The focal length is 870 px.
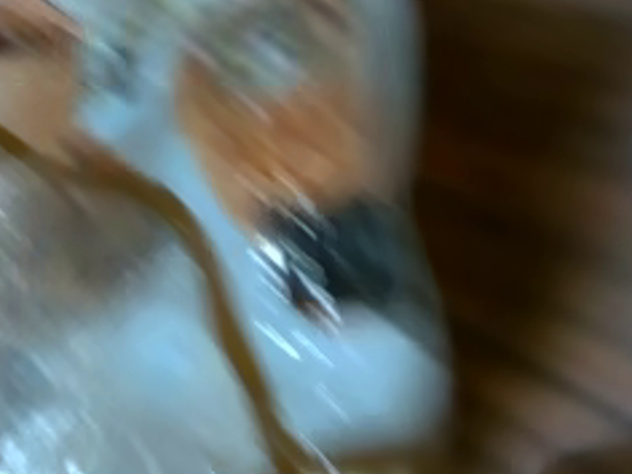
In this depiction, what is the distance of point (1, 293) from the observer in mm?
107

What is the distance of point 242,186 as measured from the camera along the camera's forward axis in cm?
8.9

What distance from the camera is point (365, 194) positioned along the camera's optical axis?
86 mm

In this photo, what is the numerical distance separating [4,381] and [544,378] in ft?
0.213

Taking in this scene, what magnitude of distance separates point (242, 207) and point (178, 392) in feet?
0.076

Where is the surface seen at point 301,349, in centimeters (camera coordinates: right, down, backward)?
(-0.2, 1.1, -9.0)

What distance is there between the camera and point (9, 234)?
0.341 ft

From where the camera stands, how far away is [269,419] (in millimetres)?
94

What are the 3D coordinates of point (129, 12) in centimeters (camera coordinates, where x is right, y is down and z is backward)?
(-2.1, -2.6, -9.8)

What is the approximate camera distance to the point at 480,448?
10.6 cm

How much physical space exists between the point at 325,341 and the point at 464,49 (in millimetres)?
36

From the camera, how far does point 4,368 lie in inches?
4.28

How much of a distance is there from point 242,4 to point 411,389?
42mm

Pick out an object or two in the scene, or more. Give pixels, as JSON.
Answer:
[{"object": "clear bag", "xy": [153, 360]}]

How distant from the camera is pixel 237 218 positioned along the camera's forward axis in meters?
0.090
